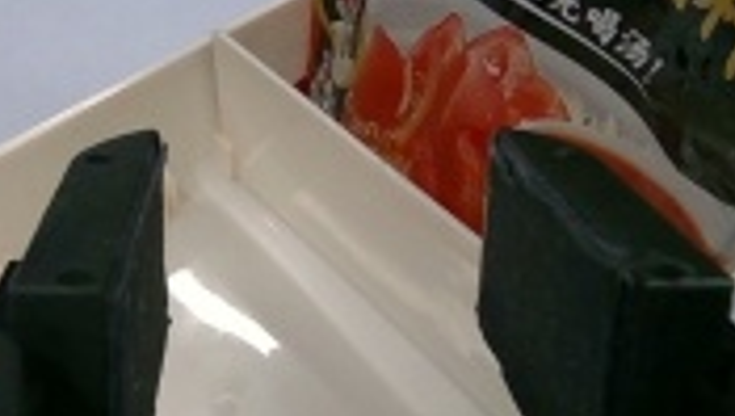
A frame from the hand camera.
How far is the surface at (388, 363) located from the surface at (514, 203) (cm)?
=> 15.6
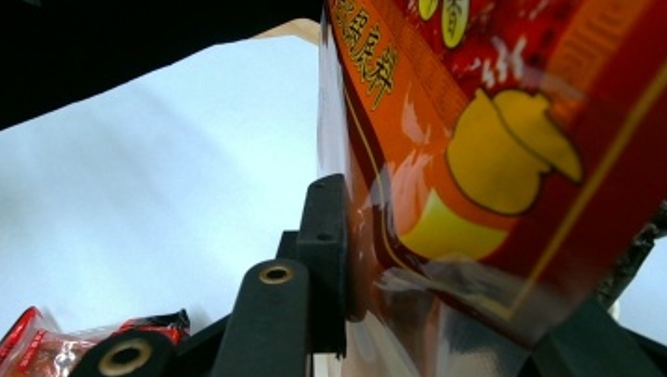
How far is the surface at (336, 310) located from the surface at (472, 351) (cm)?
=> 2.9
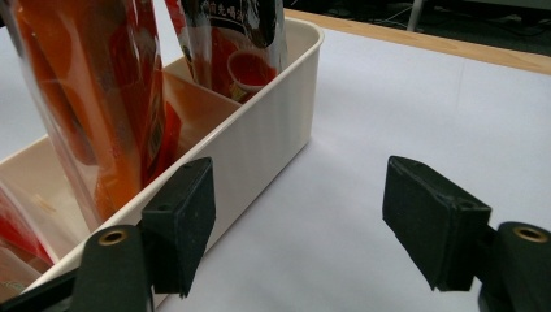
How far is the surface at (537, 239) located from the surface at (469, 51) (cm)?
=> 36.9
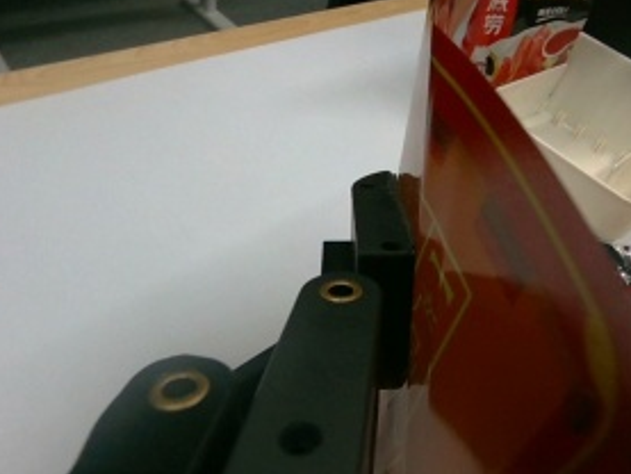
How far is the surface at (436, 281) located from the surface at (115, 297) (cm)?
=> 26.3
